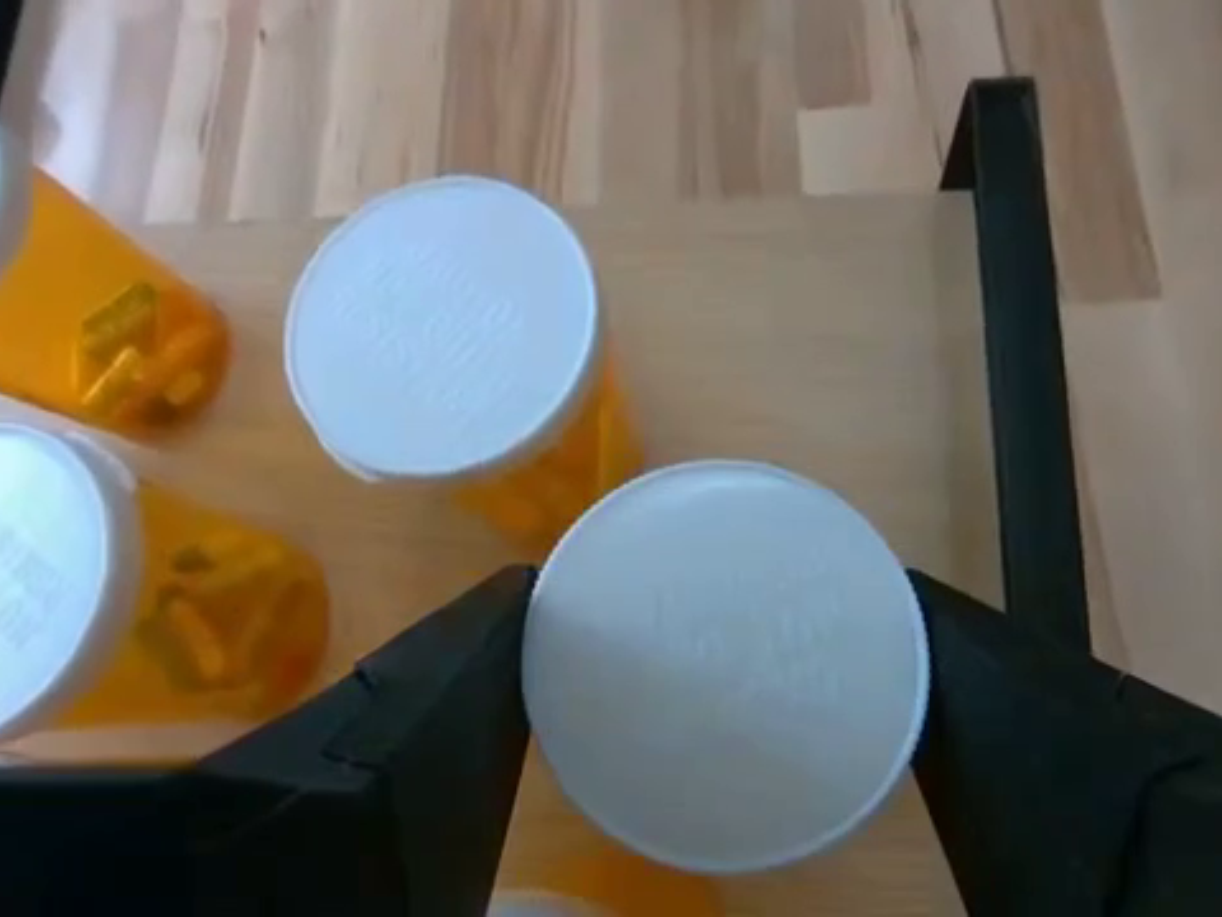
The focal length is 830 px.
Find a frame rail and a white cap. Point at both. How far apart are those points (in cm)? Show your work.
Frame rail: pixel (1022, 436), depth ≈ 13.2 cm
White cap: pixel (591, 668), depth ≈ 9.0 cm
Gap in the image plane ≈ 7.1 cm
Depth gap = 13.2 - 9.0 = 4.2 cm
Distance = √(gap in the image plane² + depth gap²) = √(7.1² + 4.2²) = 8.2 cm
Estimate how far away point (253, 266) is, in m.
0.199
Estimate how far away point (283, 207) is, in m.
0.376
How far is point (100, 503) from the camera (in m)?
0.116
